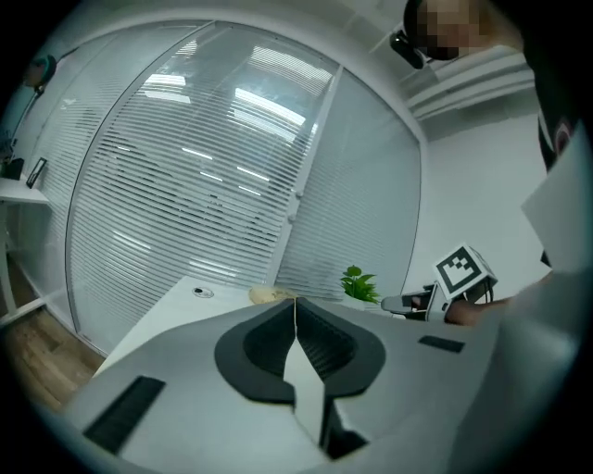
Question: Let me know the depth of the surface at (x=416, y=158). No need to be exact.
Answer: The camera is 101cm from the surface at (x=416, y=158).

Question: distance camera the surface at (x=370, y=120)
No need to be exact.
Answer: I'd say 75cm.

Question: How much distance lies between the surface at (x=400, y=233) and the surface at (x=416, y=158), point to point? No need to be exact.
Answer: Close to 85cm.

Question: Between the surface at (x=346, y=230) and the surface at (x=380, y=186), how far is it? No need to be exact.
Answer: My estimate is 40cm.

